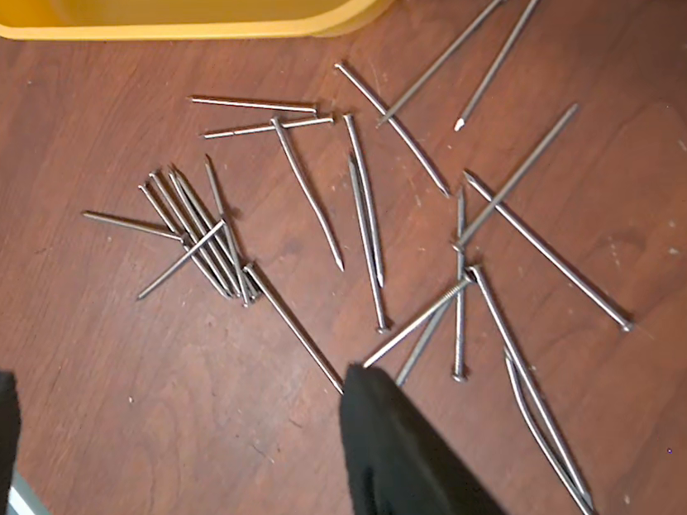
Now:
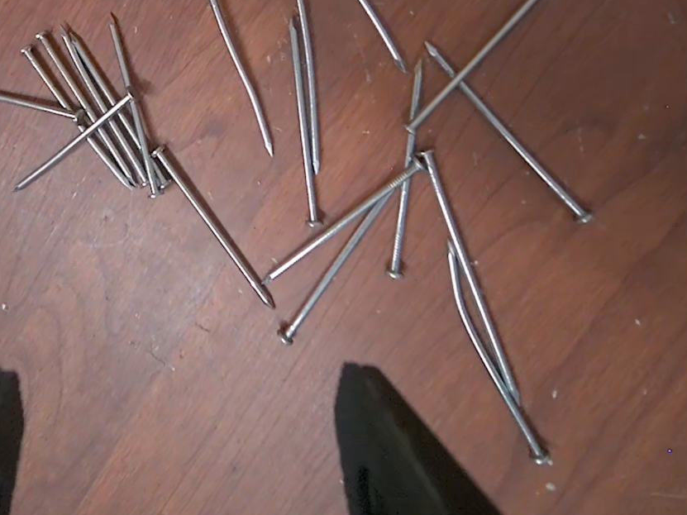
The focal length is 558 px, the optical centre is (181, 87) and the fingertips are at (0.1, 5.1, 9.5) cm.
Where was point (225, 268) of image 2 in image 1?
[311, 369]
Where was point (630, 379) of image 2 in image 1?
out of view
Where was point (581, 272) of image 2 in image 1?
[635, 378]
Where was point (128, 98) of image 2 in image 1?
[222, 223]
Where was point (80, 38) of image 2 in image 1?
[183, 175]
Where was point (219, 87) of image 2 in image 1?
[295, 212]
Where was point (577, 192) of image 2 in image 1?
[619, 302]
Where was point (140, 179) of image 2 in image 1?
[235, 291]
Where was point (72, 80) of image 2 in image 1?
[178, 209]
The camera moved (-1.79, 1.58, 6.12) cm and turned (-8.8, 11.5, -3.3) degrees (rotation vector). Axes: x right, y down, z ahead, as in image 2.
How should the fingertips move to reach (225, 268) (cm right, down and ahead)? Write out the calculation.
In image 1: (311, 369)
Lens distortion: small
Without the rotation = (311, 369) rotated by (8.8, -11.5, 3.3) degrees = (180, 267)
Disparity in x = 180 - 225 = -45 px
Pixels from centre = 180 - 181 = -1 px
Depth = (focal length * move right - pixels from centre * move ahead) / disparity = (558 * (-1.79) - (-1) * 6.12) / (-45) = (-998.82 - (-6.12)) / (-45) = -992.7 / (-45) = 22.1 cm
Right of the camera ≈ 1.7 cm
Down from the camera ≈ 6.7 cm
From the fingertips = (right, down, depth) - fingertips = (1.7, 6.7, 22.1) - (0.1, 5.1, 9.5) = (1.6, 1.6, 12.6) cm
Would the fingertips close on that exact spot? no
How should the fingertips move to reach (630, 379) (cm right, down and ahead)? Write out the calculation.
In image 1: out of view, so can't triangulate
Depth ≈ 18.5 cm
Right of the camera ≈ 15.0 cm
Down from the camera ≈ 9.1 cm
From the fingertips = (right, down, depth) - fingertips = (15.0, 9.1, 18.5) - (0.1, 5.1, 9.5) = (14.9, 4.0, 9.0) cm
Would the fingertips close on that exact spot? no
